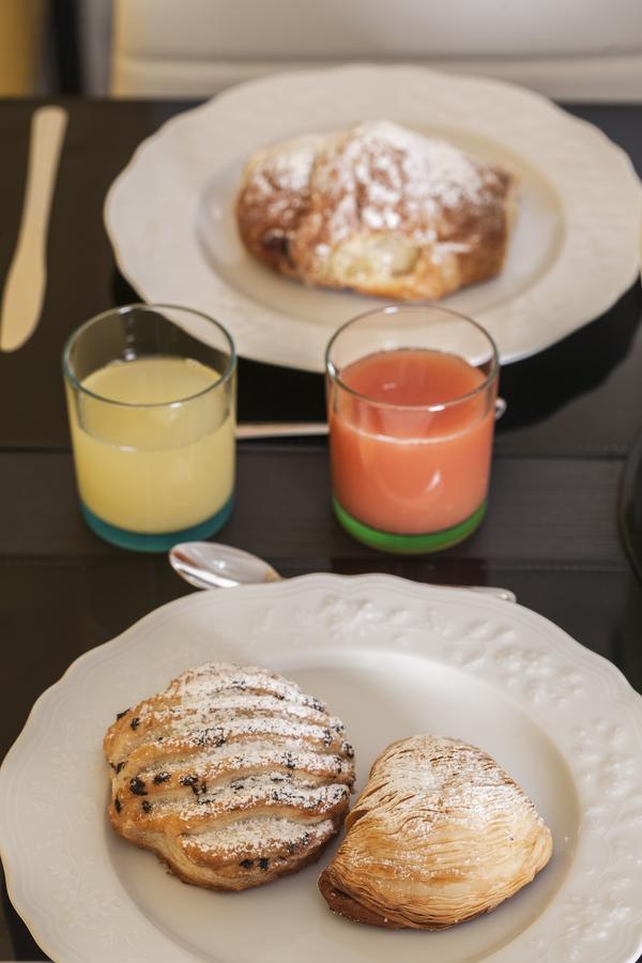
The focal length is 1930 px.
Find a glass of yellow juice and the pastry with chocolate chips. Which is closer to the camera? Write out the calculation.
Glass of yellow juice: at (152, 424), depth ~ 80.3 cm
Pastry with chocolate chips: at (230, 776), depth ~ 67.2 cm
Depths: 67.2 < 80.3
Closer: pastry with chocolate chips
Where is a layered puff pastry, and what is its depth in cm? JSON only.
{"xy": [376, 211], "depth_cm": 92.7}
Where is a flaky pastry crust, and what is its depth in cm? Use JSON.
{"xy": [434, 838], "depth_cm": 64.7}
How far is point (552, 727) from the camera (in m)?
0.72
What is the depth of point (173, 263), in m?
0.95
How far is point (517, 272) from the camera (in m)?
0.96
